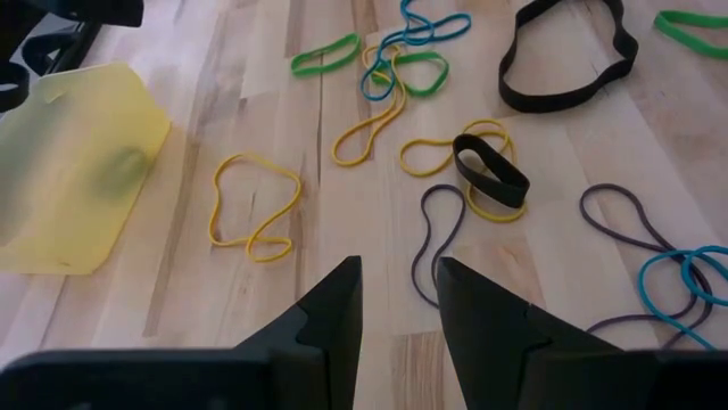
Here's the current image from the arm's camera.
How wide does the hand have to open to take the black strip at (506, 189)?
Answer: around 1.0 inches
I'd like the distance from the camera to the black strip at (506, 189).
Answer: around 8.5 inches
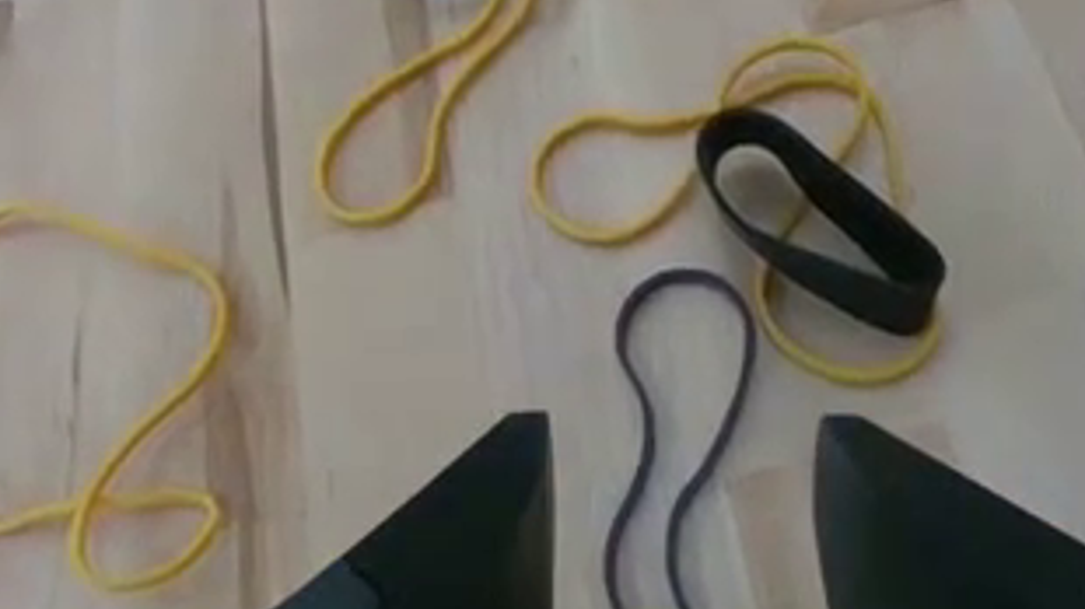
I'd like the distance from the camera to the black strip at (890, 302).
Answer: around 8.3 inches
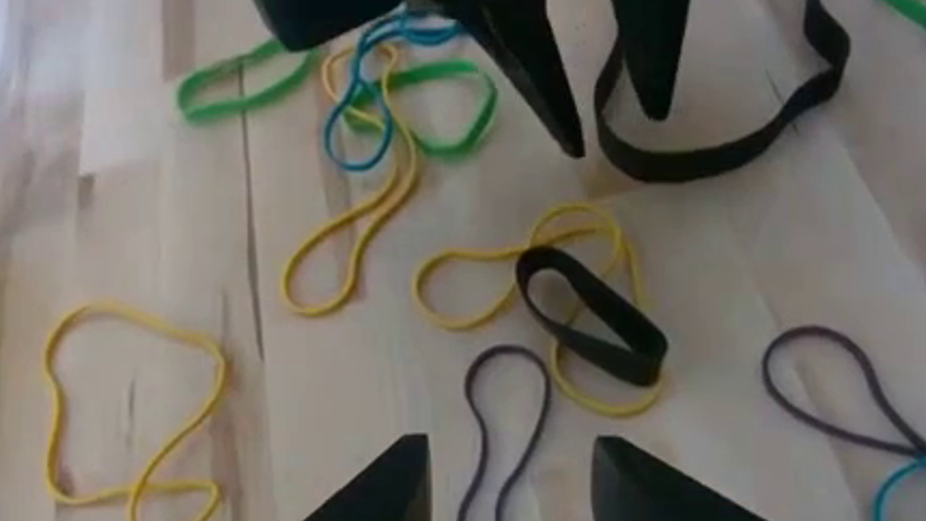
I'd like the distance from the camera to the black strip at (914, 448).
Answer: around 7.7 inches
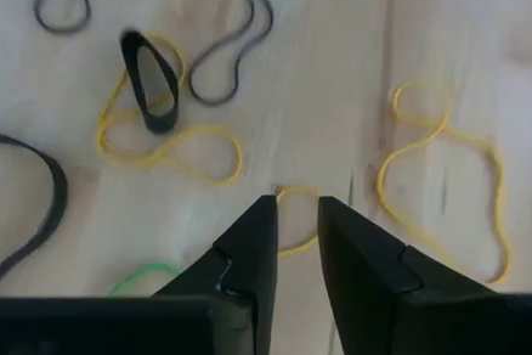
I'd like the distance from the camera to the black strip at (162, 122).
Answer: around 8.0 inches
